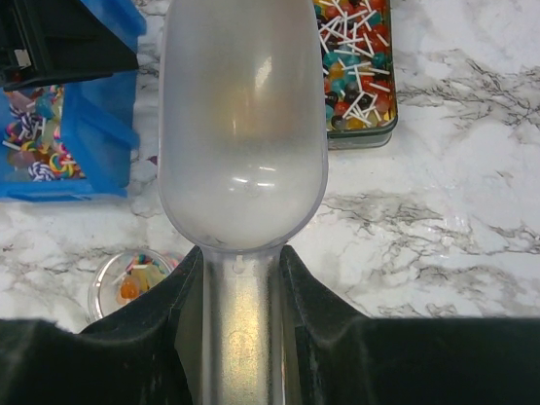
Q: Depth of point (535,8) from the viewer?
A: 36.3 centimeters
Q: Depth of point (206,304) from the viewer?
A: 11.4 centimeters
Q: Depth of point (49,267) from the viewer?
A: 40.9 centimeters
